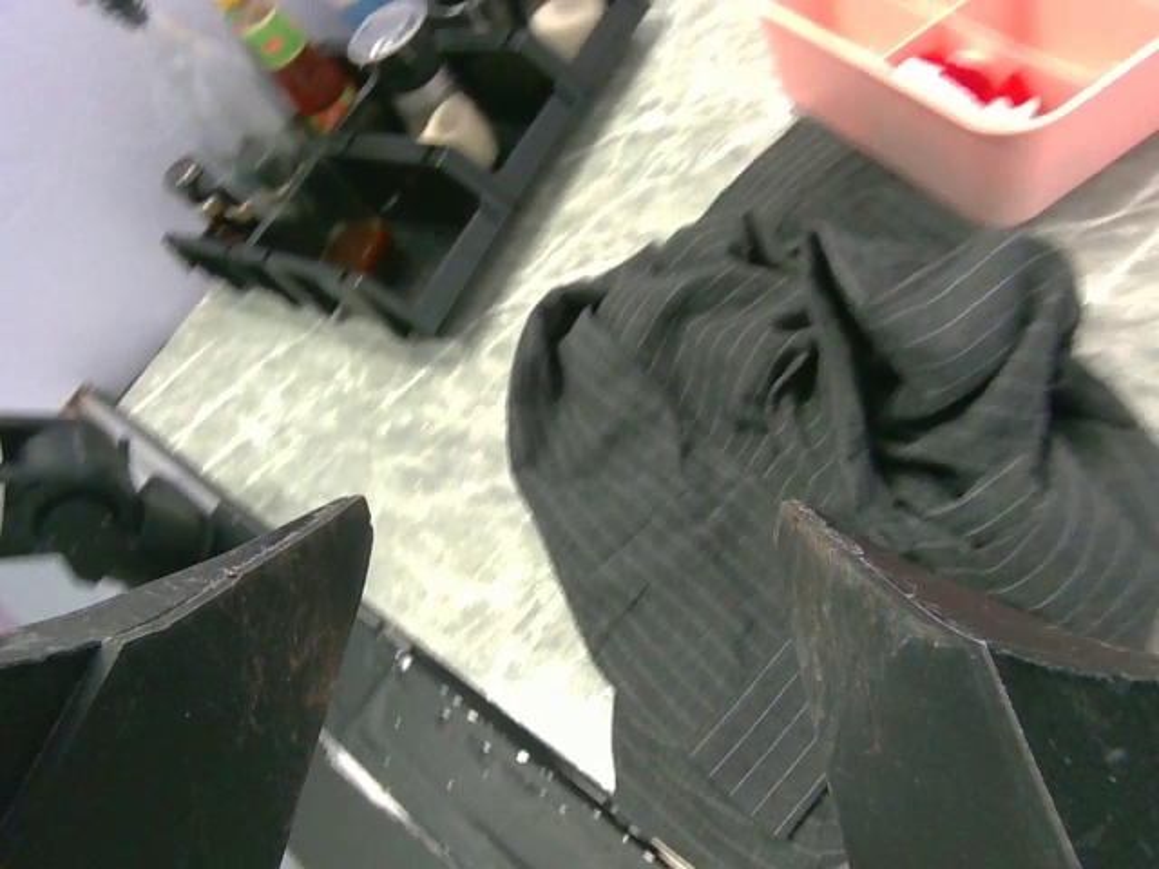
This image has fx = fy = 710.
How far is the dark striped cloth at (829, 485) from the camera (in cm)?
31.5
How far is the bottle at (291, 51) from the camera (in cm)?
57.1
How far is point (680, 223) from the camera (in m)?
0.503
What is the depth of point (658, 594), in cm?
33.9
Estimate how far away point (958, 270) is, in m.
0.279
